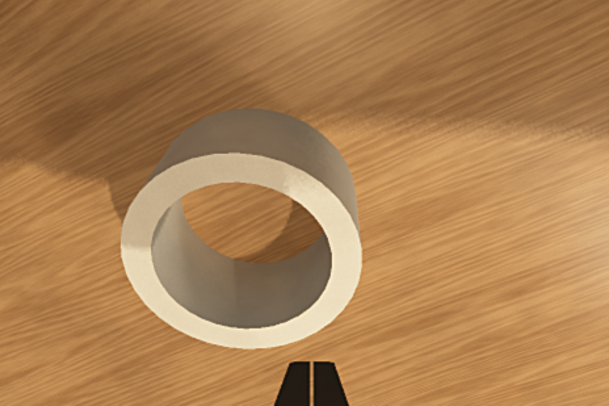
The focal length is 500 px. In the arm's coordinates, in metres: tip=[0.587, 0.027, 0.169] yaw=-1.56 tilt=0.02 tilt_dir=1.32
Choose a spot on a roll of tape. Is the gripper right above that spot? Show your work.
Roll of tape: pixel (225, 283)
Going straight down, the gripper lands at: (316, 215)
Error right in the picture ≈ -0.046 m
Error up in the picture ≈ -0.059 m
Picture right, in the arm's axes = (cos(yaw), sin(yaw)) = (cos(-1.56), sin(-1.56)) = (0.011, -1.000)
Picture up, in the arm's axes = (-sin(yaw), cos(yaw)) = (1.000, 0.011)
Move = error right * picture right + error up * picture up = -0.046 * (0.011, -1.000) + (-0.059) * (1.000, 0.011) = (-0.060, 0.045) m
Goal = tip + move = (0.587, 0.027) + (-0.060, 0.045) = (0.527, 0.072) m
Distance to move = sqrt((-0.060)^2 + 0.045^2) = 0.075 m
Lined up (within 0.02 m)? 0.075 >= 0.02, so no
